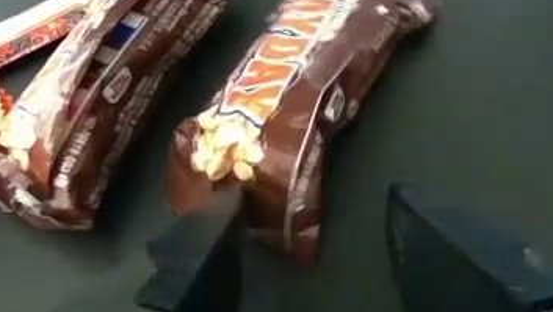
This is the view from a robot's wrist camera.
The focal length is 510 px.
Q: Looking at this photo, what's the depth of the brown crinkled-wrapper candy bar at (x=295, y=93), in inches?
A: ~4.2 inches.
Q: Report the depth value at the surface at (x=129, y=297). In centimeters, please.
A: ~6.2 centimeters.
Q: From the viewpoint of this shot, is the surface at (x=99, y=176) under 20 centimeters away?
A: Yep.
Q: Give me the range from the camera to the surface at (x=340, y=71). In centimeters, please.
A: ~11.2 centimeters.
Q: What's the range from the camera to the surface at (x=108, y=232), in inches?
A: ~4.7 inches.
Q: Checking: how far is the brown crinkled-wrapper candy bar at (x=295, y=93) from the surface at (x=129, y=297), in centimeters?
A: ~5.8 centimeters.
